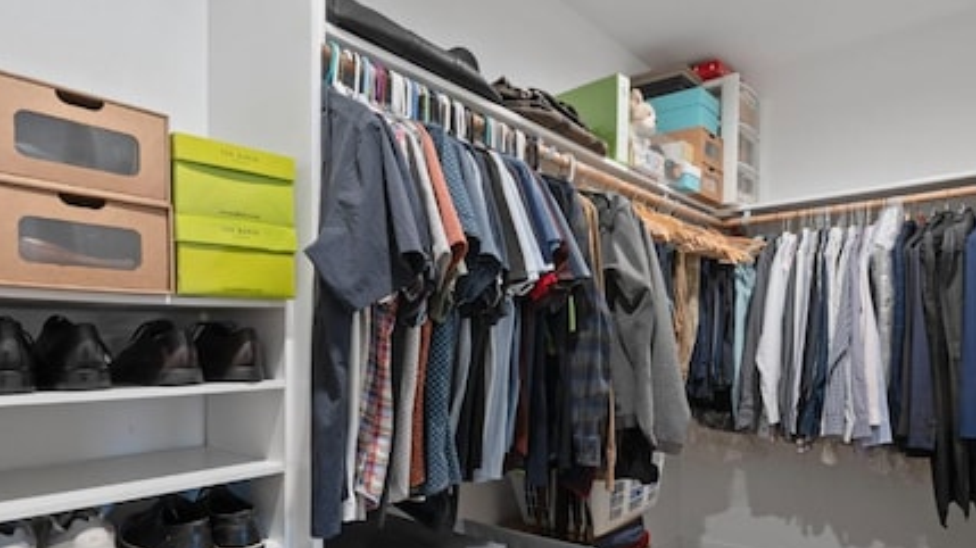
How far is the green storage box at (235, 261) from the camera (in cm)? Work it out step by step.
Edges: (174, 253), (296, 259)
Physical size parallel to the image plane: about 21.5 cm
Size in pixels = sqrt((296 - 174)^2 + (259 - 253)^2) = 122 px
Focal length: about 630 px
Depth = focal length * physical size / size in pixels = 630 * 21.5 / 122 = 111.0 cm
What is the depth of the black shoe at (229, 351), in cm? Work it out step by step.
Edges: (196, 351), (261, 351)
Physical size parallel to the image plane: about 12.2 cm
Size in pixels = 261 - 196 = 65 px
Depth = focal length * physical size / size in pixels = 630 * 12.2 / 65 = 118.2 cm
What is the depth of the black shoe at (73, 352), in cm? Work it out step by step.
Edges: (33, 356), (112, 356)
Physical size parallel to the image plane: about 12.8 cm
Size in pixels = 112 - 33 = 79 px
Depth = focal length * physical size / size in pixels = 630 * 12.8 / 79 = 102.1 cm
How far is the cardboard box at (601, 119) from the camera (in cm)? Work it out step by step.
Edges: (619, 73), (619, 162)
Physical size parallel to the image plane: about 30.7 cm
Size in pixels = 162 - 73 = 89 px
Depth = focal length * physical size / size in pixels = 630 * 30.7 / 89 = 217.3 cm
